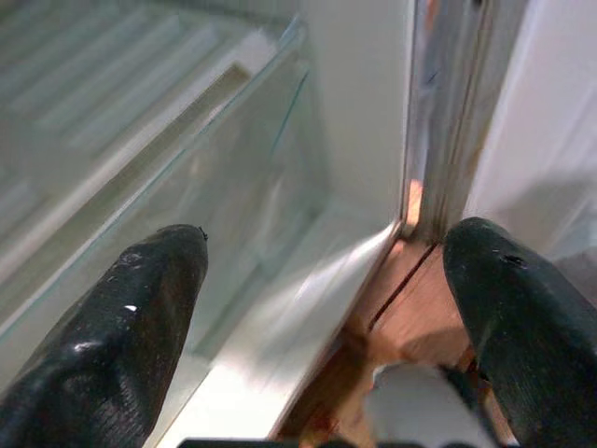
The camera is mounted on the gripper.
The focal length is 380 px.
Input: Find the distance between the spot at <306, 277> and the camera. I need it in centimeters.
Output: 39.0
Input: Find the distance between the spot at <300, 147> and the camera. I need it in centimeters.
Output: 35.3
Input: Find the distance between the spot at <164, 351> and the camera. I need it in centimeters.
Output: 7.5
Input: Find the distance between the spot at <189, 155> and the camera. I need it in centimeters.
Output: 23.0
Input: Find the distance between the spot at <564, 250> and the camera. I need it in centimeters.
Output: 29.5
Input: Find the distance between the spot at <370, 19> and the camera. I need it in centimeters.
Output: 23.9
